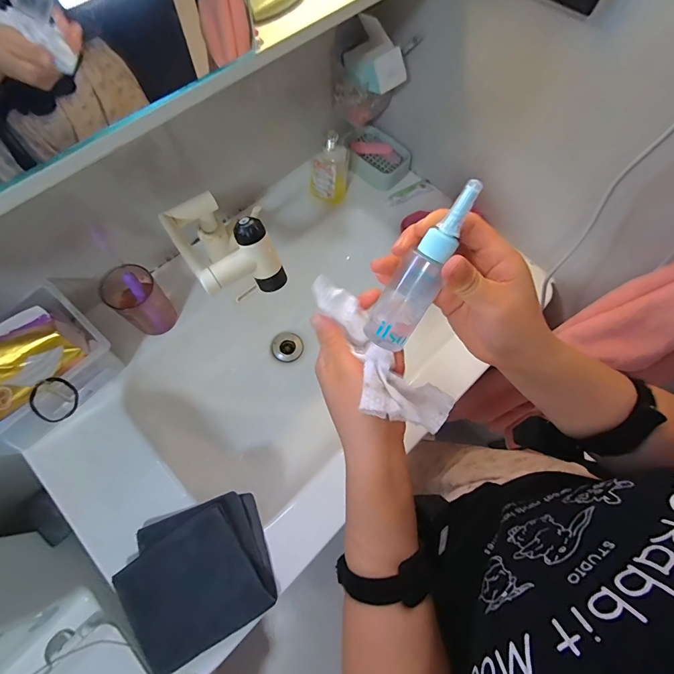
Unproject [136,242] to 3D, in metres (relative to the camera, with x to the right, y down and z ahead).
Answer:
(-0.318, -0.150, 0.599)

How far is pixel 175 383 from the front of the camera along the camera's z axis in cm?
65.6

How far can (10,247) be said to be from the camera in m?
0.489

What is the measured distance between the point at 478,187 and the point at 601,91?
46.4cm

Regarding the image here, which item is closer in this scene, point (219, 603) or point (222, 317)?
point (219, 603)

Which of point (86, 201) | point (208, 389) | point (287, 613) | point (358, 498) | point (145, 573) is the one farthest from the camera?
point (287, 613)

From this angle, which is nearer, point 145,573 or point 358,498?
point 358,498

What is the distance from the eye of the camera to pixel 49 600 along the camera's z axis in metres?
0.763

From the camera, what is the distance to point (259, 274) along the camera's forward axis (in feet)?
1.384

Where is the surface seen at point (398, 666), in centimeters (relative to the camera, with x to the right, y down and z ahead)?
(4.6, 24.5, 28.0)

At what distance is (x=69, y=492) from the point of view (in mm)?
547

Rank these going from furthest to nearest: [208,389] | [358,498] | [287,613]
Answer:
1. [287,613]
2. [208,389]
3. [358,498]

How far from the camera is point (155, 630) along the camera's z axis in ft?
1.487

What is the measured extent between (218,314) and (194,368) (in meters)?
0.108

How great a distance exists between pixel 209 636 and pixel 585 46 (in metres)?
0.869

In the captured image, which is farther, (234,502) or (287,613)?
(287,613)

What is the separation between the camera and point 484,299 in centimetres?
25.9

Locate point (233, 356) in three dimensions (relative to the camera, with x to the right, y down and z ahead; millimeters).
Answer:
(-197, 36, 718)

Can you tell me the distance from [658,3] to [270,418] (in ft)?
2.537

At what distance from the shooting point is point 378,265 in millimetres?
273

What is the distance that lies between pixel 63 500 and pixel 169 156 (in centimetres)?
54.0

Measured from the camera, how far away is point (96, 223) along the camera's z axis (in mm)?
555

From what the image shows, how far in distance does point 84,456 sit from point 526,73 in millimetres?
888
